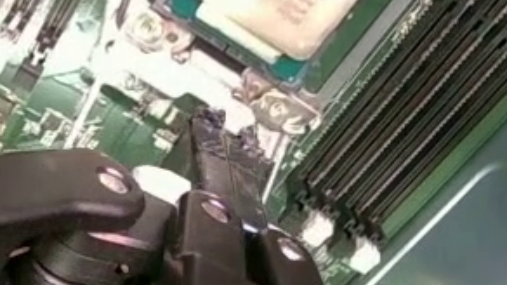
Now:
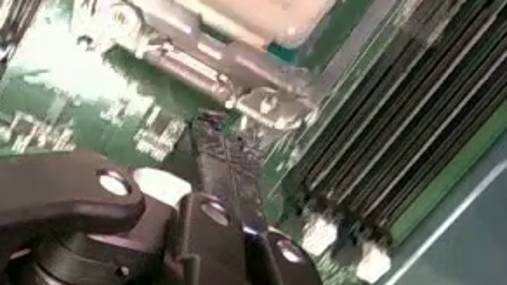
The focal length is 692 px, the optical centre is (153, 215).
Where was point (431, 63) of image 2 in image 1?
[424, 76]
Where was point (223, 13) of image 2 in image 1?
[240, 26]
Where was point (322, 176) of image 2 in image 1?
[321, 175]
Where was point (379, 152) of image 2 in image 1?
[374, 155]
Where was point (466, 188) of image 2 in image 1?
[451, 191]
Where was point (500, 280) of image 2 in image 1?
[479, 274]
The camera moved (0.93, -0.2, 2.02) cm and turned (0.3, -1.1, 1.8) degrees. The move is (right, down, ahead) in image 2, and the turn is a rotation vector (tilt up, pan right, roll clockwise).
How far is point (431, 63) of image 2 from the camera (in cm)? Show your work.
In image 1: (424, 76)
Lens distortion: small
Corrected for the turn = (424, 76) rotated by (-0.3, 1.1, -1.8) degrees = (435, 70)
Parallax in y = 70 - 63 = 7 px, too small to triangulate
Depth by eye ≈ 18.9 cm
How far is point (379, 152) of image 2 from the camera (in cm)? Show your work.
In image 1: (374, 155)
Lens distortion: small
Corrected for the turn = (374, 155) rotated by (-0.3, 1.1, -1.8) degrees = (387, 151)
Parallax in x = 387 - 379 = 8 px, too small to triangulate
Depth by eye ≈ 20.3 cm
